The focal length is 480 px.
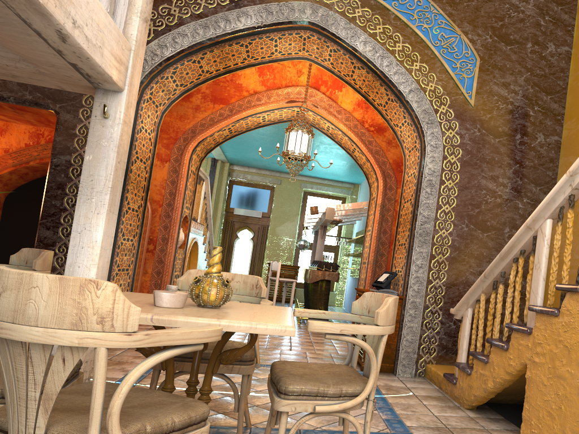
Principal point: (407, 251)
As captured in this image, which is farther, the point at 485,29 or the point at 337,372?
the point at 485,29

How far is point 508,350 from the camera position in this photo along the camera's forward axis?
4.28 m

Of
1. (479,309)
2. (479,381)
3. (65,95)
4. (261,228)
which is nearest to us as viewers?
(479,381)

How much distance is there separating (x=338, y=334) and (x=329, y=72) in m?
5.83

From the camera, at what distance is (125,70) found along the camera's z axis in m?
3.71

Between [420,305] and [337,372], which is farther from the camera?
[420,305]

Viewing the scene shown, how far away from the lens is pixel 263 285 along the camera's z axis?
12.2 feet

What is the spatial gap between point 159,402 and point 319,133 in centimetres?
1009

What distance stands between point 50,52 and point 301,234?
45.9 ft

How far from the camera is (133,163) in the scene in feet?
19.4

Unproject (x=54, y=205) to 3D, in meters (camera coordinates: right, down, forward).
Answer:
(-4.01, -0.52, 5.48)

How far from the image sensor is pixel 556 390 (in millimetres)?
3479

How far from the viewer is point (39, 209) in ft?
29.3

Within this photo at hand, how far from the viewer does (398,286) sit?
683cm

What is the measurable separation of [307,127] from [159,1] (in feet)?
10.3

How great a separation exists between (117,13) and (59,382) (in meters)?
3.13

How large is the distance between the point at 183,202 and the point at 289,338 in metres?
3.25

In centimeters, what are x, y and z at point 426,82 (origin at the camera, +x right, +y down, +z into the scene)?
(25, -231, 658)

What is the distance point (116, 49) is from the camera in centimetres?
349

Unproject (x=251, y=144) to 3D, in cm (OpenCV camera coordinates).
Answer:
(-429, -294, 1323)

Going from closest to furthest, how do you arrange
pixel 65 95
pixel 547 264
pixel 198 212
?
pixel 547 264 → pixel 65 95 → pixel 198 212

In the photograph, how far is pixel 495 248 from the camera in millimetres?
6775

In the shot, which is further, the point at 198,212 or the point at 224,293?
the point at 198,212
